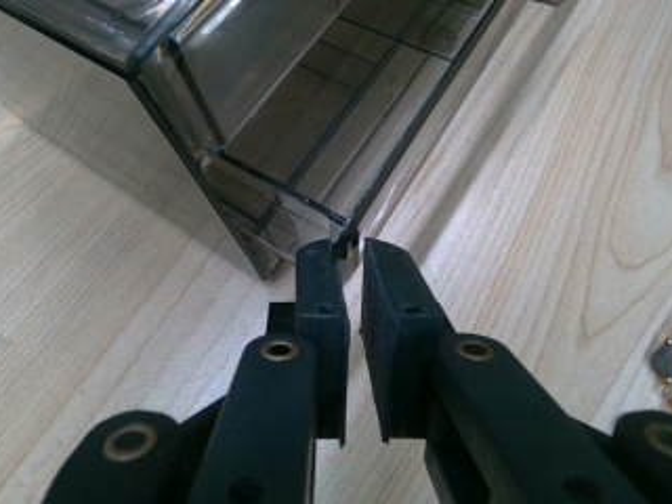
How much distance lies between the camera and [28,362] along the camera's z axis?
15.0 cm

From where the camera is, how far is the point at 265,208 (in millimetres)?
102

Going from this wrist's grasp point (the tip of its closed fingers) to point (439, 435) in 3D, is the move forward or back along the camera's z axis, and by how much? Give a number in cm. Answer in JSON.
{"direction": "back", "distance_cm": 3.9}

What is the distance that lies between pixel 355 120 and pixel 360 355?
9.0 cm

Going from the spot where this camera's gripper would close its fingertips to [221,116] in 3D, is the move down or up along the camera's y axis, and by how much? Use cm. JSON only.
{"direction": "up", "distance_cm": 3.4}

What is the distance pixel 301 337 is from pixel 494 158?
0.417 feet

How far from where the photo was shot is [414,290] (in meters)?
0.083

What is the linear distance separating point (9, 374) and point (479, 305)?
6.38 inches

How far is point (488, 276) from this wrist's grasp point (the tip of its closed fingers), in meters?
0.067

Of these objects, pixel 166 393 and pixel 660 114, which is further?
pixel 660 114

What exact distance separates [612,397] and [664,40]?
14.4 centimetres

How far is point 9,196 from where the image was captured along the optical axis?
172mm

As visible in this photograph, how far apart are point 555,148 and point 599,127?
1.9 cm

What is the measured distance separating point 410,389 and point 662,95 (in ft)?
0.564

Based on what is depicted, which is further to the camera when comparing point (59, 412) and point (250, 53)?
point (59, 412)

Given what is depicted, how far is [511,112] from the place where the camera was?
7.10 inches

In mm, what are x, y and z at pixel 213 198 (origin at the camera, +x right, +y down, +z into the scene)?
(-27, -12, 99)

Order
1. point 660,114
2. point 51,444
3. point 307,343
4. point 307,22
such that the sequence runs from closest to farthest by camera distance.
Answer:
point 307,343 → point 307,22 → point 51,444 → point 660,114

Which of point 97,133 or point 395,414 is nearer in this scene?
point 395,414

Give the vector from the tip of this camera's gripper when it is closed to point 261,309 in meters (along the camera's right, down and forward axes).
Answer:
(-0.026, 0.012, 0.041)

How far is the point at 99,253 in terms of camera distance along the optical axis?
16.3 cm

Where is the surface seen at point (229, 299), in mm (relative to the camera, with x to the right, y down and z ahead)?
(-37, 16, 156)

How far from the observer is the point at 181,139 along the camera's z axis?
8.0 centimetres

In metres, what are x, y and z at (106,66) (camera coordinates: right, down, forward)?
(-0.034, -0.027, 0.064)

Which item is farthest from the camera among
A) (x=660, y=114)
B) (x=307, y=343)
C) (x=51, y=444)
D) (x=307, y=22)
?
(x=660, y=114)

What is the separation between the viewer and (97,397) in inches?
5.72

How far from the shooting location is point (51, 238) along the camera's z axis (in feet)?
0.543
